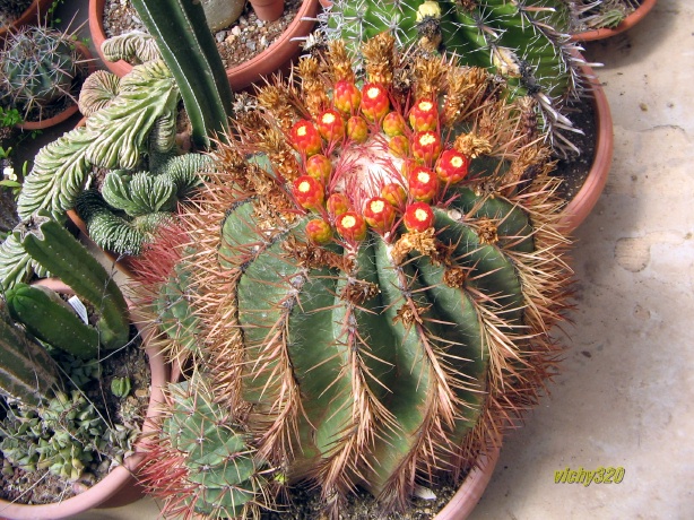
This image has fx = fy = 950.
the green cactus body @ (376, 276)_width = 0.295 m
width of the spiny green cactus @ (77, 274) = 0.033 m
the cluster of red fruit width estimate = 0.119 m
